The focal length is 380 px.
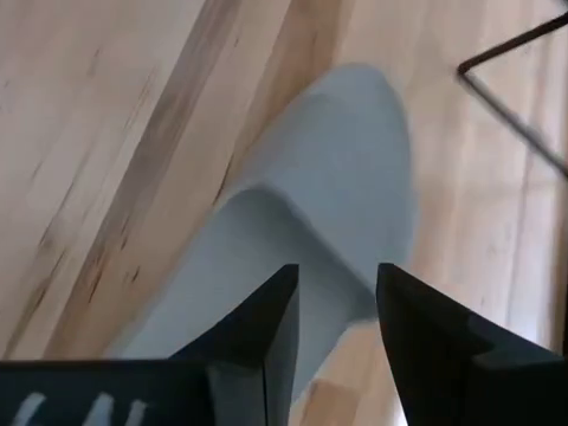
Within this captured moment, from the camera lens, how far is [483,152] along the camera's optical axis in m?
0.32

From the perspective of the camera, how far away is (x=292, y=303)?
0.273 ft

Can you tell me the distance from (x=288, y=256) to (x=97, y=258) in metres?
0.09

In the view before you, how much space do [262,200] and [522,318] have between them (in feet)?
0.95

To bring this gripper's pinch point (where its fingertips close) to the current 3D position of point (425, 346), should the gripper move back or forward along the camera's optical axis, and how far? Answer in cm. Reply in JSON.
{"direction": "back", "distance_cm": 3.7}

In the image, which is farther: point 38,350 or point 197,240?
point 197,240

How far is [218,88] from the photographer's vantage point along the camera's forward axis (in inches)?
8.27

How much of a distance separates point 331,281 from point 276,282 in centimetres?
10.2

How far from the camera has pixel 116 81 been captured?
0.18m

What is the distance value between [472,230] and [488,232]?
2.1cm

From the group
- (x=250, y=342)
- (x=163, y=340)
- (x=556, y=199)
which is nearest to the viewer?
(x=250, y=342)

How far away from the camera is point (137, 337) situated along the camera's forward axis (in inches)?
6.94

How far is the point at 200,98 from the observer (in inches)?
8.05

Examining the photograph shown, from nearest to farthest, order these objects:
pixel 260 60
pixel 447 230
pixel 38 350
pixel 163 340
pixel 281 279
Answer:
1. pixel 281 279
2. pixel 38 350
3. pixel 163 340
4. pixel 260 60
5. pixel 447 230

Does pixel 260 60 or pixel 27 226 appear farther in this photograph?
pixel 260 60

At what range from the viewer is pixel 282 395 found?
0.246 ft

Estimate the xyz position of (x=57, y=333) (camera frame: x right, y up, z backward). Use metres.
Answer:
(-0.093, -0.050, -0.162)

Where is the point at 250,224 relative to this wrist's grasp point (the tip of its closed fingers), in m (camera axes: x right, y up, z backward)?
(-0.032, 0.014, -0.071)

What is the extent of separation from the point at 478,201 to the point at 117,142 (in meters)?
0.27

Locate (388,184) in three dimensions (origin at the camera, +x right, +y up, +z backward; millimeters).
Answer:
(54, 15, -193)

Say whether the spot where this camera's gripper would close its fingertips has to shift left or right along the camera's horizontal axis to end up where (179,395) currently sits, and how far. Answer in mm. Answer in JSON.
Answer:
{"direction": "left", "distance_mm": 27}

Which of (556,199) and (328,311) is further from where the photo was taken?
(556,199)

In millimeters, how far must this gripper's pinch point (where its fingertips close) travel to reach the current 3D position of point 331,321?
95

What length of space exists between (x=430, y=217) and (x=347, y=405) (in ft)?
0.47

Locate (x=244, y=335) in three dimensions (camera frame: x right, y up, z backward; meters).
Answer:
(-0.007, -0.021, -0.065)

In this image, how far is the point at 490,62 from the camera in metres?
0.34

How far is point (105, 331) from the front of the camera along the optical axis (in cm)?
17.0
